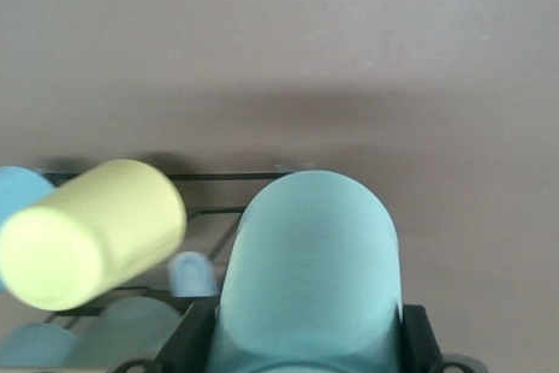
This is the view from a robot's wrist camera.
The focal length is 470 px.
[request] Give your best guess for how wide the yellow cup is. (in metres) Leave out the unit.
[reply] 0.063
